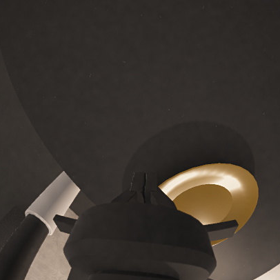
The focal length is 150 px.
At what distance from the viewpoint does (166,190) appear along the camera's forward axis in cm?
21.9

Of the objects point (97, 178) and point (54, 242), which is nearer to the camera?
point (97, 178)

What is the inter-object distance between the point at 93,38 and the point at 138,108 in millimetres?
125

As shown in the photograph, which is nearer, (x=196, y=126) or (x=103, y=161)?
(x=196, y=126)

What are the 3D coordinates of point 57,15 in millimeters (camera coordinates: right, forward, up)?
(-150, 164, 200)

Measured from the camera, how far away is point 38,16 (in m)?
0.164

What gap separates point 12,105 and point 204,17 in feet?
5.758

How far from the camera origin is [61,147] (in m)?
0.231

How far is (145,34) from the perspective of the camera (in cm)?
16.9

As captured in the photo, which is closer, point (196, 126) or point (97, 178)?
point (196, 126)

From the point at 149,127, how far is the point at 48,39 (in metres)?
0.226

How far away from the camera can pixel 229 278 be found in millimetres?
389

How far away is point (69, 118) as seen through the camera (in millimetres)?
214

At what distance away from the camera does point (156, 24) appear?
0.162m

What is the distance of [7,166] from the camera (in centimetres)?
140.2

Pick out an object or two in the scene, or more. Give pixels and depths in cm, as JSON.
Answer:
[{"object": "plate", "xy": [214, 194], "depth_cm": 22.9}]

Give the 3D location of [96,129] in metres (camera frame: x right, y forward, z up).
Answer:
(-0.065, 0.215, 0.015)

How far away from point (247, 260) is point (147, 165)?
0.584 meters
